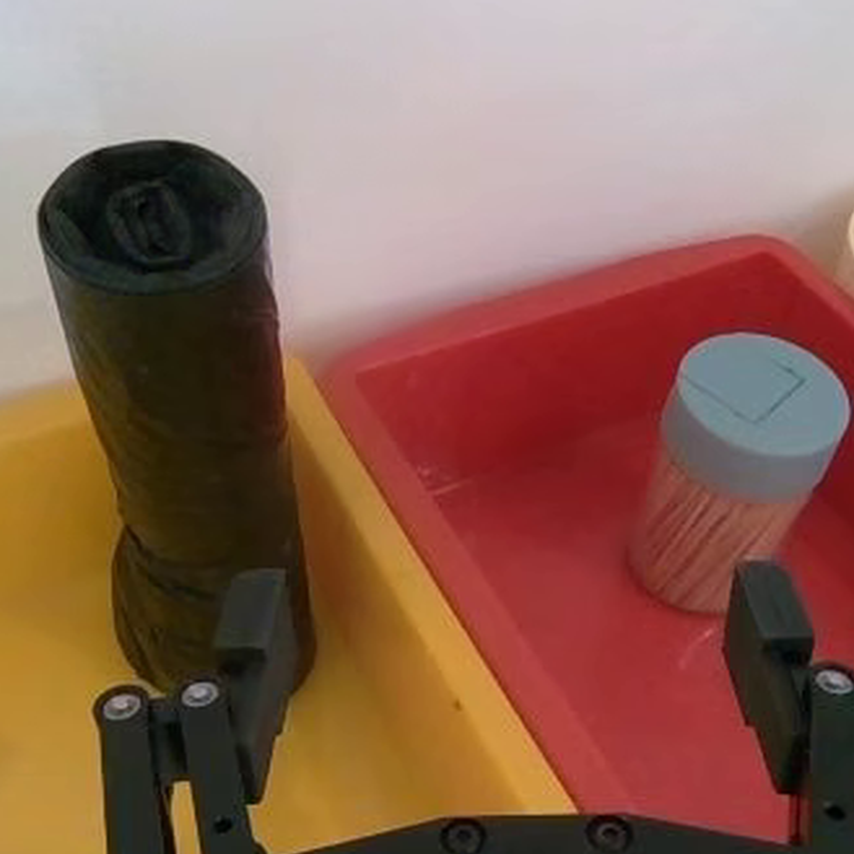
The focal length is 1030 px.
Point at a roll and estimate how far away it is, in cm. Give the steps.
Pixel: (175, 401)
Opposite edges: (94, 425), (285, 403)
Size in the image = sqrt((285 - 94)^2 + (425 - 403)^2) = 192 px
Physical size ≈ 3.9 cm
Distance = focal length * physical size / size in the image = 1030 * 3.9 / 192 = 20.9 cm
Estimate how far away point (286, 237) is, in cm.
28.4
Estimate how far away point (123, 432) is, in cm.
20.8
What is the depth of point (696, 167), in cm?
34.7
